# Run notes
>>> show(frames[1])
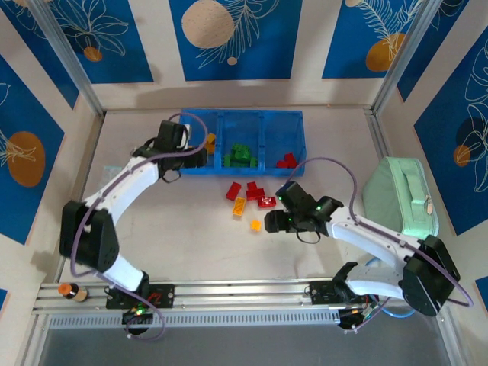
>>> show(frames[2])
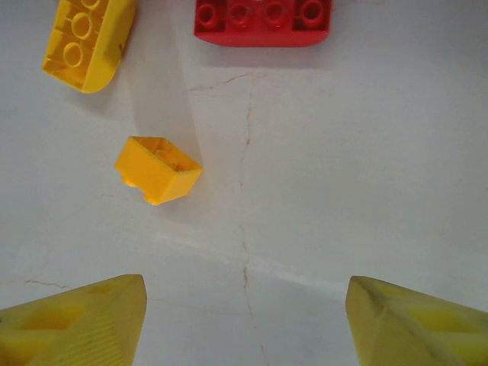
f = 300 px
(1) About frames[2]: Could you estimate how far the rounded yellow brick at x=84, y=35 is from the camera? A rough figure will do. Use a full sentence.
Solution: The range from the camera to the rounded yellow brick at x=84, y=35 is 159 millimetres.
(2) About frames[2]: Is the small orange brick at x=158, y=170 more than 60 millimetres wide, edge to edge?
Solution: No
